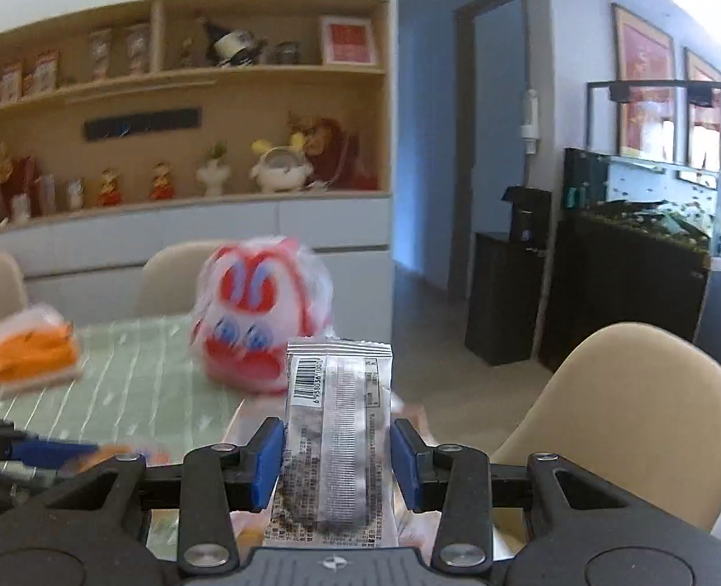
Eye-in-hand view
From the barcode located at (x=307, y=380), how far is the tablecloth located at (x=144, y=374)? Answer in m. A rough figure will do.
0.58 meters.
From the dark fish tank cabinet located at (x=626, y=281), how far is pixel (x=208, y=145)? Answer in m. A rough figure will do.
1.91 meters.
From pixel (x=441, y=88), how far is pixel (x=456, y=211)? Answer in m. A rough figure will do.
0.95 meters.
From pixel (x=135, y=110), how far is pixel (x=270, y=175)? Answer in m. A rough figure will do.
0.64 meters.
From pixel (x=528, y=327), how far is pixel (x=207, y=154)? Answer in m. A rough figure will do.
1.91 meters.
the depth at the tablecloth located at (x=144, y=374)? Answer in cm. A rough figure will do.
62 centimeters.
